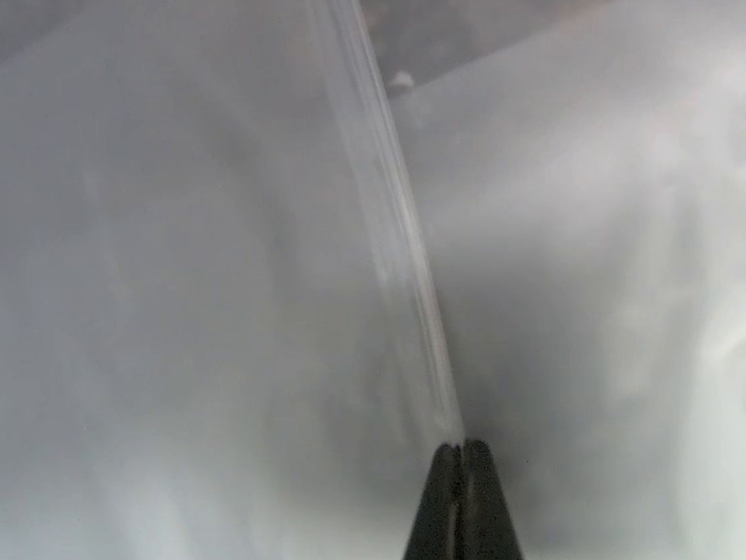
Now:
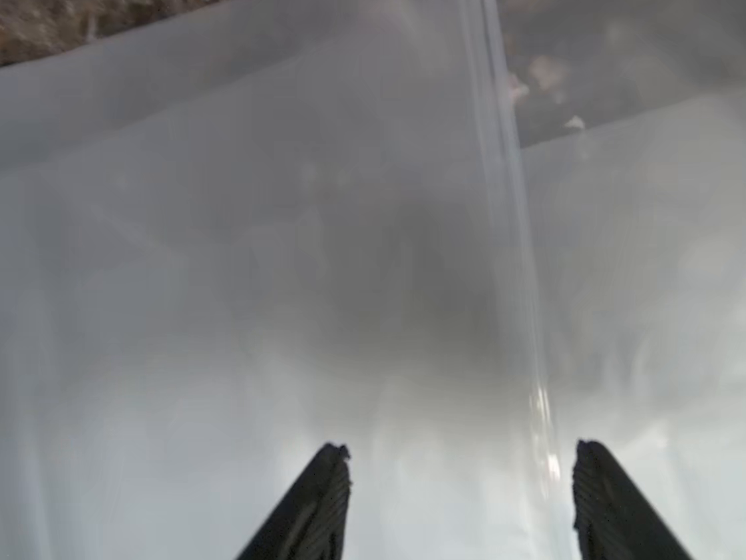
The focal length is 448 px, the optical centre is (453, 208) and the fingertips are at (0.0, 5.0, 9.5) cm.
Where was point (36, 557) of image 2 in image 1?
out of view
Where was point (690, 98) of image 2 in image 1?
[541, 30]
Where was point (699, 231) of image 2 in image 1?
[566, 206]
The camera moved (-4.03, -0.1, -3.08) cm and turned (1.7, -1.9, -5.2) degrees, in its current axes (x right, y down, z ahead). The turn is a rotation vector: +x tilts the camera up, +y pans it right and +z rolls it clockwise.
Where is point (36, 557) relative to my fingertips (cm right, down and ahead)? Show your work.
Match in image 1: out of view, so can't triangulate
Depth by eye ≈ 18.9 cm
Right of the camera ≈ -17.7 cm
Down from the camera ≈ 13.9 cm
Offset = (right, down, depth) - fingertips = (-17.7, 13.9, 18.9) - (0.0, 5.0, 9.5) = (-17.7, 8.9, 9.4) cm
Would the fingertips close on that exact spot? no
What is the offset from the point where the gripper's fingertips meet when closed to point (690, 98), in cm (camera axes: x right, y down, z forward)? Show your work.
Match in image 1: (541, 30)
Lens distortion: small
With the camera's turn undone = (541, 30) rotated by (-1.7, 1.9, 5.2) degrees = (571, 53)
Shift in x = 571 - 690 = -119 px
Pixels from centre = 571 - 453 = 118 px
Depth = (focal length * move right - pixels from centre * move ahead) / shift = (448 * (-4.03) - 118 * (-3.08)) / (-119) = (-1805.44 - (-363.44)) / (-119) = -1442 / (-119) = 12.1 cm
Right of the camera ≈ 6.4 cm
Down from the camera ≈ -2.8 cm
Offset = (right, down, depth) - fingertips = (6.4, -2.8, 12.1) - (0.0, 5.0, 9.5) = (6.4, -7.8, 2.6) cm
Would the fingertips close on that exact spot? no
